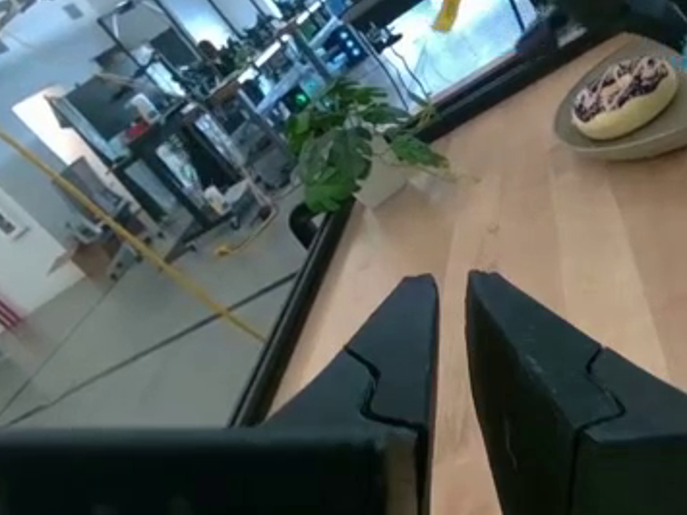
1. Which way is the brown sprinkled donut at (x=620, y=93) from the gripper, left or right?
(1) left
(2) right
2
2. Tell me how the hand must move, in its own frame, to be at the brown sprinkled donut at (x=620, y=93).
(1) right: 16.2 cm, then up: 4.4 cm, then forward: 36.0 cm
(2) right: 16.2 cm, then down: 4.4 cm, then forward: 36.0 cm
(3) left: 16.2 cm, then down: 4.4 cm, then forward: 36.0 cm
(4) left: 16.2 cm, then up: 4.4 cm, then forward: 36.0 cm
2
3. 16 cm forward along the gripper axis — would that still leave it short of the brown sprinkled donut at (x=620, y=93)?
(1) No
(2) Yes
2
